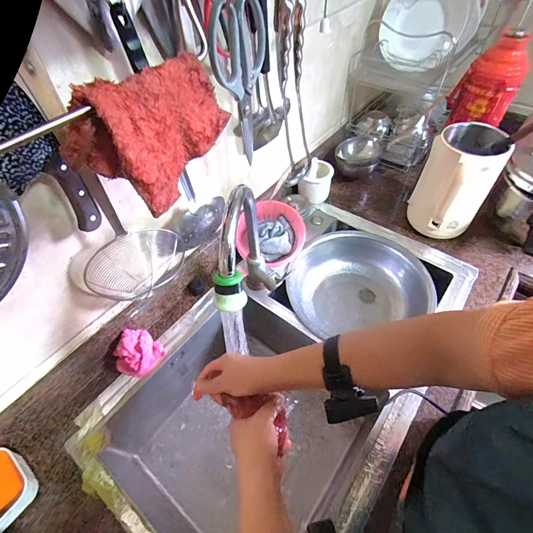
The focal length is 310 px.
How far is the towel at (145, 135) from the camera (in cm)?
34.6
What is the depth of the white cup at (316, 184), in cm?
91.8
